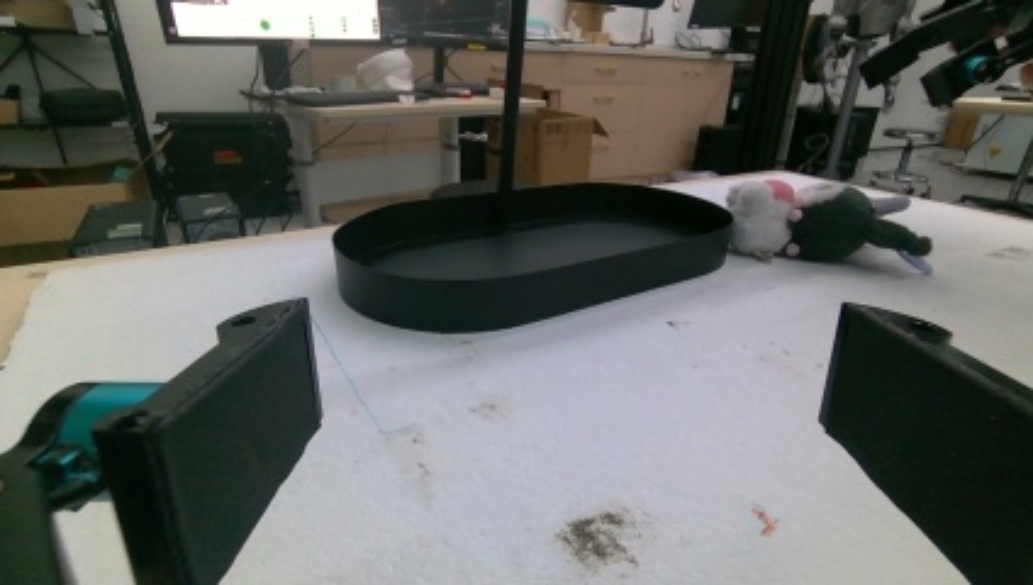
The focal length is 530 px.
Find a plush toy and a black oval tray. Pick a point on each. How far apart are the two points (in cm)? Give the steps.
Plush toy: at (812, 225), depth ≈ 38.3 cm
Black oval tray: at (476, 262), depth ≈ 36.9 cm
Gap in the image plane ≈ 24.5 cm
Depth gap = 38.3 - 36.9 = 1.4 cm
Straight-line distance = √(gap in the image plane² + depth gap²) = √(24.5² + 1.4²) = 24.5 cm
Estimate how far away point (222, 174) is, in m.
2.42
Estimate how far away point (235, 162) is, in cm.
242.2
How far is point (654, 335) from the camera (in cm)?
28.4
